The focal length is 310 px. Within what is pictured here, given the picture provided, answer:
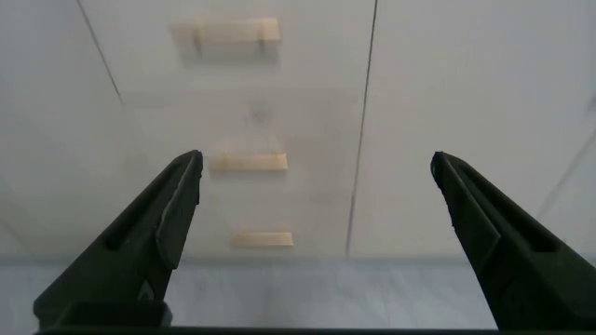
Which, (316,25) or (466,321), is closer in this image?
(316,25)

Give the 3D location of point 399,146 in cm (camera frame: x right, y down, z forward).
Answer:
(19.7, -3.8, 58.9)

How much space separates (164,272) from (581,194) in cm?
89.1

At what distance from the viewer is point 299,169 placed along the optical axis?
0.624 metres

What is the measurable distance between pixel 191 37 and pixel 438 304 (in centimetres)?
81.2

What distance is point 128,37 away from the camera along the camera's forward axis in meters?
0.454

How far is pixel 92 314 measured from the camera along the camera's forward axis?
6.0 cm

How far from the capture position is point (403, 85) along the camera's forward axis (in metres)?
0.509

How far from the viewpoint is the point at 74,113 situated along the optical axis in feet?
1.767

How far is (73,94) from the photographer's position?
0.514m

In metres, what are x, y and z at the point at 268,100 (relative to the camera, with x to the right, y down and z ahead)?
(-0.049, -0.112, 0.524)

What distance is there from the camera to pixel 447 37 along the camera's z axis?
0.460 metres

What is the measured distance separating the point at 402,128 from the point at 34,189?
0.794 metres

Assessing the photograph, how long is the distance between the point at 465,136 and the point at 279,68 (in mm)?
371

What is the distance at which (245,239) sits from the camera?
2.558ft

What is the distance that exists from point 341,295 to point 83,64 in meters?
0.734

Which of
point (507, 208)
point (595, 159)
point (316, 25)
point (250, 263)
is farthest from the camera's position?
point (250, 263)

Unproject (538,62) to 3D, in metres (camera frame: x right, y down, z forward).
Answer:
(0.385, -0.165, 0.481)

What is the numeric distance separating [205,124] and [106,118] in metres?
0.177

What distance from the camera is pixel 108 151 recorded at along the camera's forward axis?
59.4cm

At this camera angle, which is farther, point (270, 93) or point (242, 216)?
point (242, 216)

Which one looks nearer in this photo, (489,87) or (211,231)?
(489,87)

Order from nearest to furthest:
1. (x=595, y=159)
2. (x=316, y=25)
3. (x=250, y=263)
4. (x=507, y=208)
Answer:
(x=507, y=208) < (x=316, y=25) < (x=595, y=159) < (x=250, y=263)
